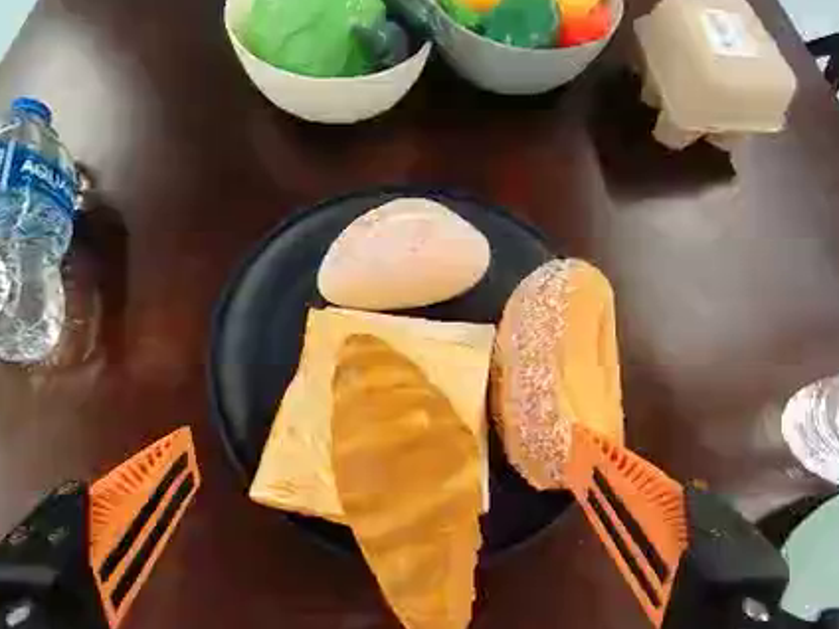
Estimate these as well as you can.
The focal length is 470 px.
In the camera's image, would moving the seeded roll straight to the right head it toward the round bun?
no
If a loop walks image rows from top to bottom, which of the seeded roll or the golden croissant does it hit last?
the golden croissant
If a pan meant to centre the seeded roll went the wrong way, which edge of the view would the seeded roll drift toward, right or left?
right
